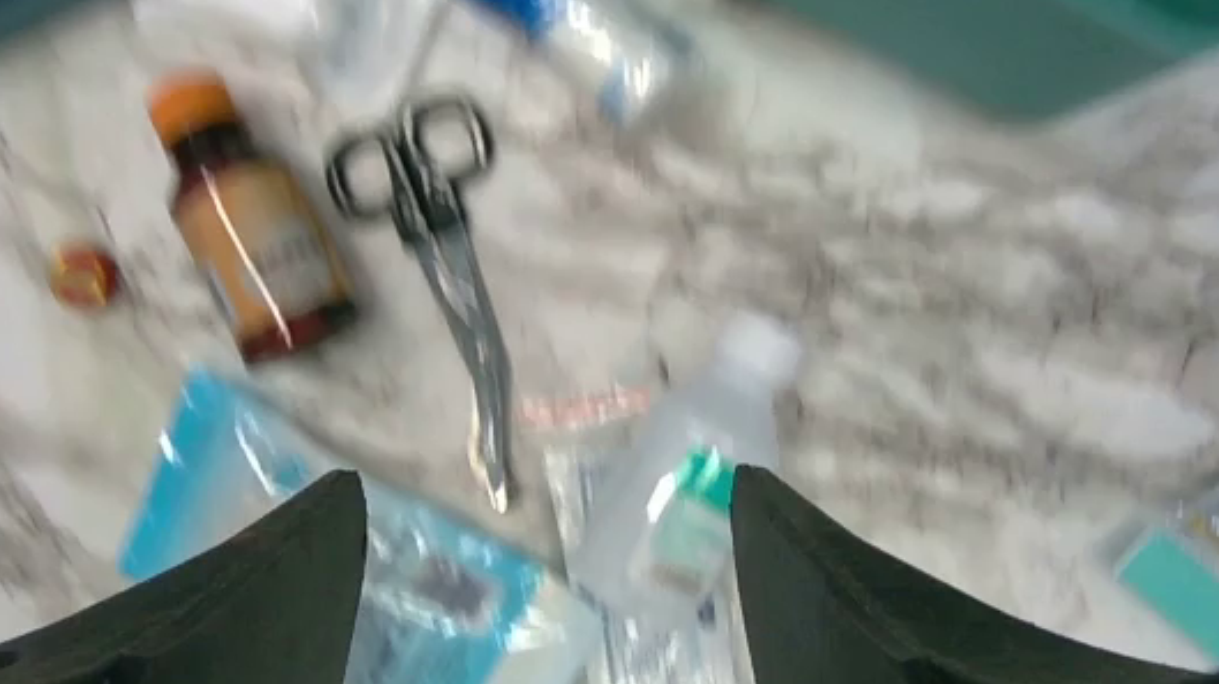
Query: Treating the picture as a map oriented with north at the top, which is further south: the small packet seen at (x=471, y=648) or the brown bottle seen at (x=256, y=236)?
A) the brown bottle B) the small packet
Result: B
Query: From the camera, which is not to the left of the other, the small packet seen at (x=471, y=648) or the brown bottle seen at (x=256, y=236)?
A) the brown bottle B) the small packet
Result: B
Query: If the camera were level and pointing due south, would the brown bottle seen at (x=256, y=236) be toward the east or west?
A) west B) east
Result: B
